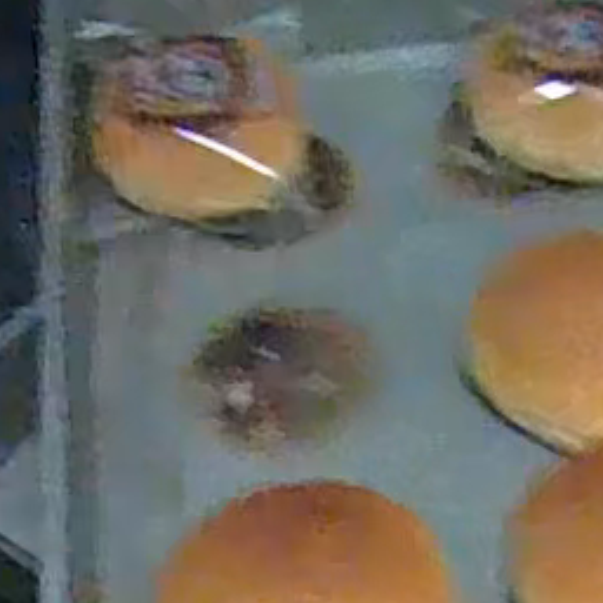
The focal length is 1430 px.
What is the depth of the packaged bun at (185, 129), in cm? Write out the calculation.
Endpoints: (87, 129), (308, 129)
True size ≈ 9.9 cm
Size in pixels = 308 - 87 = 221 px
Distance from the camera = focal length × true size / size in pixels = 1430 × 9.9 / 221 = 64.1 cm
